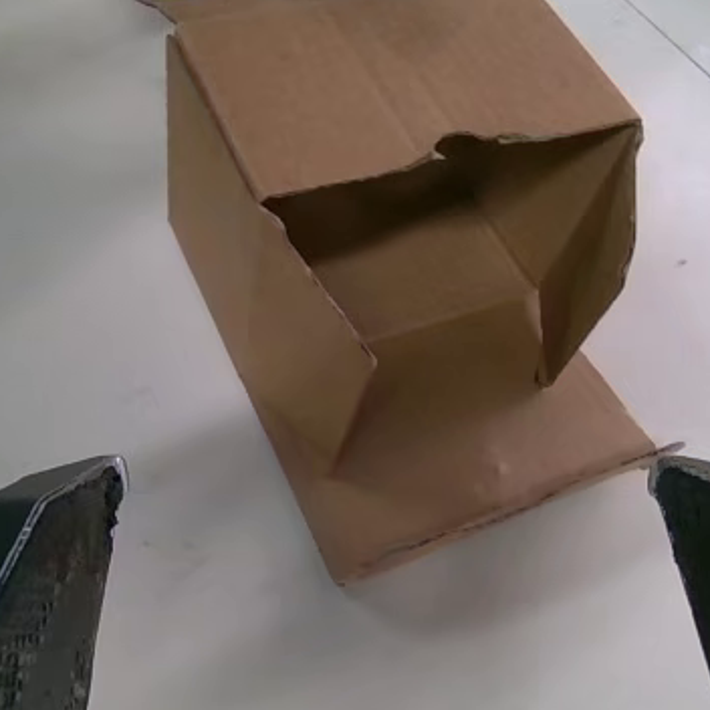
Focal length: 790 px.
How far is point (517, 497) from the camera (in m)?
0.221
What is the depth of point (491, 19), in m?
0.223
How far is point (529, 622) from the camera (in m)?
0.206
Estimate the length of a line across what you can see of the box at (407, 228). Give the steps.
Real size ≈ 12.8 cm
Edge pixels: (210, 309), (640, 134)
Apparent size = sqrt((640 - 210)^2 + (309 - 134)^2) = 464 px
